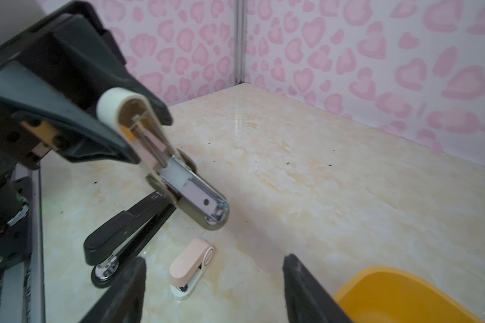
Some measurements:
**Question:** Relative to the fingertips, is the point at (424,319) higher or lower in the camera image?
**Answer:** lower

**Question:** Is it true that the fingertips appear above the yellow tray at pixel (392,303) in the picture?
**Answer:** yes

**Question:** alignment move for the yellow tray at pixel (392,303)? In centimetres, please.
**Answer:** 18.2 right; 14.2 down

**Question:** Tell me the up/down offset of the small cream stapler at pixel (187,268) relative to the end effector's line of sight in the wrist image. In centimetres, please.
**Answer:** 14.0 down

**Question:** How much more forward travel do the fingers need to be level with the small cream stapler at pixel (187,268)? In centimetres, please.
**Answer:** 9.7

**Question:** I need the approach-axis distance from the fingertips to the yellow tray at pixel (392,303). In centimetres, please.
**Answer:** 6.1

